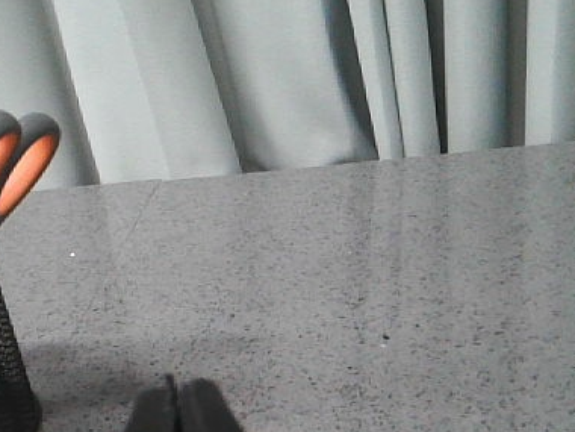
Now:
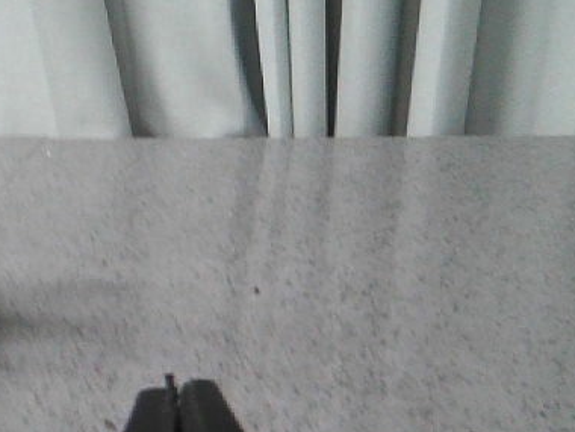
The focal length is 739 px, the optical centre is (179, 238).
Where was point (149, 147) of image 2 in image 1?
[260, 183]
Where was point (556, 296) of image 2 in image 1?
out of view
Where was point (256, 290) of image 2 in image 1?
[385, 336]
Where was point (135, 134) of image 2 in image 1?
[245, 168]
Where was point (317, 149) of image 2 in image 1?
[431, 169]
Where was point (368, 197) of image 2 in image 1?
[490, 221]
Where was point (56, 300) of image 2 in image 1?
[192, 358]
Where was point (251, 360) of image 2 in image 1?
[389, 414]
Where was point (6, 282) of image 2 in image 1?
[144, 342]
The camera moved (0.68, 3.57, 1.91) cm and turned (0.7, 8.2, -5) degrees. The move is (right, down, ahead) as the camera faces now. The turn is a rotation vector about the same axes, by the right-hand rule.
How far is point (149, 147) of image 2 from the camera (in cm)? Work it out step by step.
In image 1: (260, 183)
Lens distortion: small
With the camera's turn undone = (260, 183) rotated by (-0.7, -8.2, 5) degrees = (158, 195)
Shift in y = 195 - 147 = 48 px
Pixels from centre = 195 - 238 = -43 px
Depth = (focal length * move down - pixels from centre * move ahead) / shift = (739 * 3.57 - (-43) * 1.91) / 48 = (2638.23 - (-82.13)) / 48 = 2720.36 / 48 = 56.7 cm
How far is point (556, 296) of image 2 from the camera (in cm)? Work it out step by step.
In image 1: out of view, so can't triangulate
Depth: about 35.9 cm
